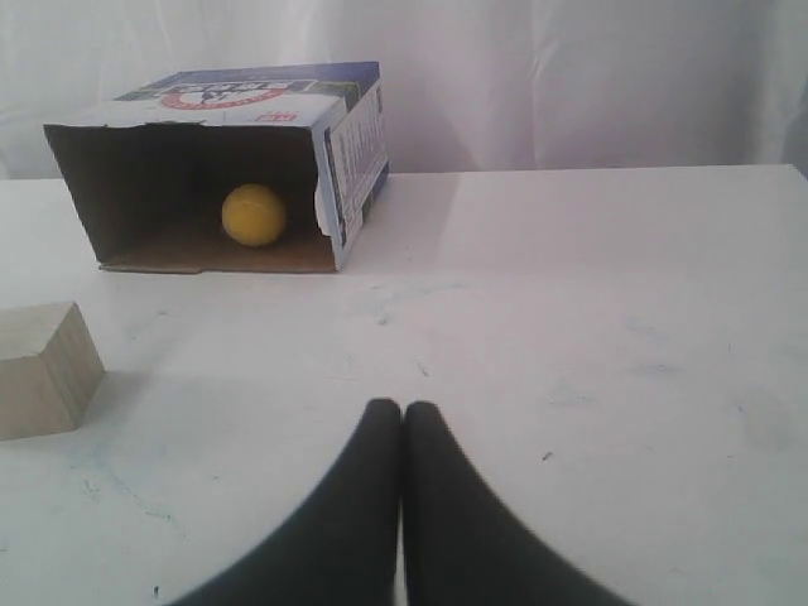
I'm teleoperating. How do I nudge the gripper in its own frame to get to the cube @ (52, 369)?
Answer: Move 21.0 centimetres to the left, 11.4 centimetres down and 24.0 centimetres forward.
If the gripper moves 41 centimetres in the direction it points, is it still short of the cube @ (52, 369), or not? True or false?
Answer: false
